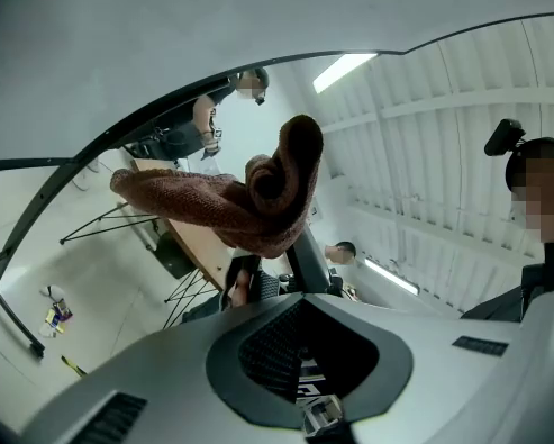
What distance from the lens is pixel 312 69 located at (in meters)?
2.04

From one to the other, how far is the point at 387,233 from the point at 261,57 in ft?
10.18

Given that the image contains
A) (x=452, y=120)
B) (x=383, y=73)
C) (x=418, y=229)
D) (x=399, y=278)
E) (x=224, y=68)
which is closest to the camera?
(x=224, y=68)

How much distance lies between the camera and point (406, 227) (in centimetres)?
189.3

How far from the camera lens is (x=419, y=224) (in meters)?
1.76

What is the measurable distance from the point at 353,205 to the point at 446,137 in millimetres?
2045

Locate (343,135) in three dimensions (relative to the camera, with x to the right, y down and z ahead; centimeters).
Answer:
(102.7, -137.5, 235.3)

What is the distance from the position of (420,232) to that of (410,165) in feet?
2.79

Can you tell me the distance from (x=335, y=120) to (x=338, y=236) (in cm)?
222.5

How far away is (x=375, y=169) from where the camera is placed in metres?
2.12

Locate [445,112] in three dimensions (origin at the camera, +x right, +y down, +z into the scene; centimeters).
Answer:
(144.9, -94.2, 87.0)

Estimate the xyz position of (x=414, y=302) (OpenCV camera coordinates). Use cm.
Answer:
(249.1, 160.7, 245.6)

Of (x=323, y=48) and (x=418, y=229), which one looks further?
(x=418, y=229)

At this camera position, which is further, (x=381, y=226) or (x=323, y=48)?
(x=381, y=226)

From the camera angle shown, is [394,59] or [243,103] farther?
[243,103]

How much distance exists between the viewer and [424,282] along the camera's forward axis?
7.289 feet

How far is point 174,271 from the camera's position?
167.4 cm

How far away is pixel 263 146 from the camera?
8.491ft

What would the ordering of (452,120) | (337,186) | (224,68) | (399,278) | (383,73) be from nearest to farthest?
(224,68) < (452,120) < (383,73) < (399,278) < (337,186)

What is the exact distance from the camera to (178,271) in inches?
66.61

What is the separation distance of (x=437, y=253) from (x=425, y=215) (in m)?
0.62

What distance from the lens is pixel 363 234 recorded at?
132.40 inches

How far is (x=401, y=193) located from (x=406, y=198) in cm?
8.8
